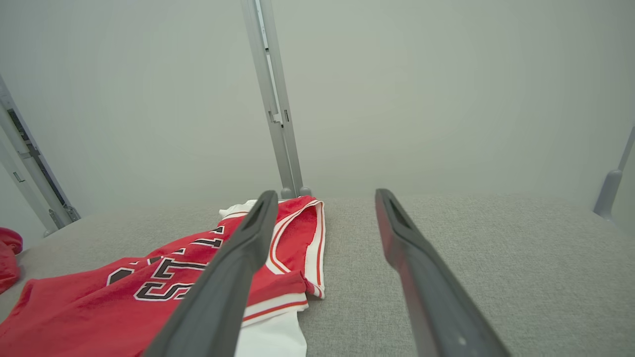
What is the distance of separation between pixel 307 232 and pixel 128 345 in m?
0.236

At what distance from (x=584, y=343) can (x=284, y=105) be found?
0.742 metres

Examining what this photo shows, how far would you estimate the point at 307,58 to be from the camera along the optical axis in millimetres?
685

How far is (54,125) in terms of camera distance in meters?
0.900

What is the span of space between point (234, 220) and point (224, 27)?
1.987ft

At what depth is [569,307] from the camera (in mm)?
220

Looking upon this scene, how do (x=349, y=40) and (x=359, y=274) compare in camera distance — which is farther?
(x=349, y=40)

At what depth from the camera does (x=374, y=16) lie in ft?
2.041

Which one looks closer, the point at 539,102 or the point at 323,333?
the point at 323,333

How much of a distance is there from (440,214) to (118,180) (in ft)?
3.771

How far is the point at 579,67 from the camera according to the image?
600mm

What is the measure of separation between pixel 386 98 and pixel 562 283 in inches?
22.33

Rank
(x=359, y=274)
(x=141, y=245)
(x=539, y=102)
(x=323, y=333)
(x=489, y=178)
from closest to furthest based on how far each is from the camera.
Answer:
(x=323, y=333) < (x=359, y=274) < (x=141, y=245) < (x=539, y=102) < (x=489, y=178)

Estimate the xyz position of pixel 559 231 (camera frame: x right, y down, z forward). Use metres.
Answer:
(0.330, 0.073, 0.321)

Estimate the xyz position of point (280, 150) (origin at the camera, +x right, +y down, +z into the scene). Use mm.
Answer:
(-122, -90, 814)

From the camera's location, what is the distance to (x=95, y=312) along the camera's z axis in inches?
10.38

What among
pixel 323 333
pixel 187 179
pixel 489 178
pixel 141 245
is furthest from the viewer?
pixel 187 179

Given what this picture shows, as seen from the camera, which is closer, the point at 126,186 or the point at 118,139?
the point at 118,139

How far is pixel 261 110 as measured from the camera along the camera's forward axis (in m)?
0.768

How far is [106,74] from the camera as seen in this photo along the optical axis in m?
0.790

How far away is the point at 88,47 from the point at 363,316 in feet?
3.641

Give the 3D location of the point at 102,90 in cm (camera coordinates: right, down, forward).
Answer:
(-74.2, -29.9, 81.6)

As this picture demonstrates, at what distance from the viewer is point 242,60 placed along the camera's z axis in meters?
0.717
